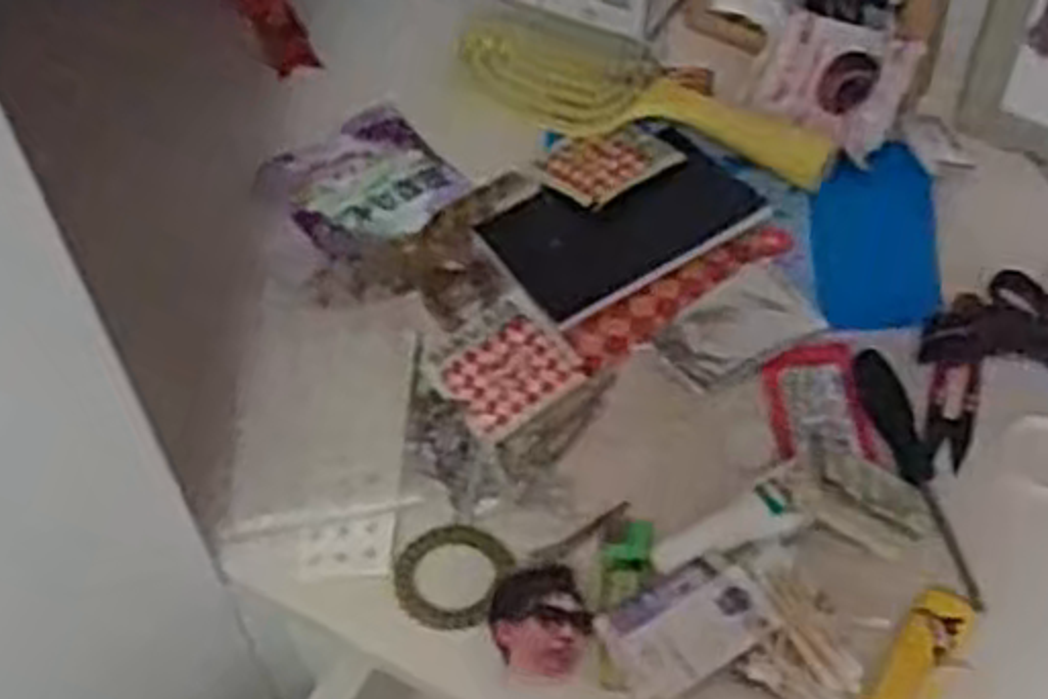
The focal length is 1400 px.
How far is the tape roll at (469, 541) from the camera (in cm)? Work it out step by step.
Endpoints: (392, 567), (516, 567)
True size ≈ 5.4 cm
Apparent size = 516 − 392 = 124 px
Distance from the camera = focal length × true size ÷ apparent size = 1400 × 5.4 ÷ 124 = 61.0 cm
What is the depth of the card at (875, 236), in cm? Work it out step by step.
Endpoints: (888, 142), (888, 329)
True size ≈ 9.6 cm
Apparent size = 329 − 142 = 187 px
Distance from the camera = focal length × true size ÷ apparent size = 1400 × 9.6 ÷ 187 = 71.9 cm
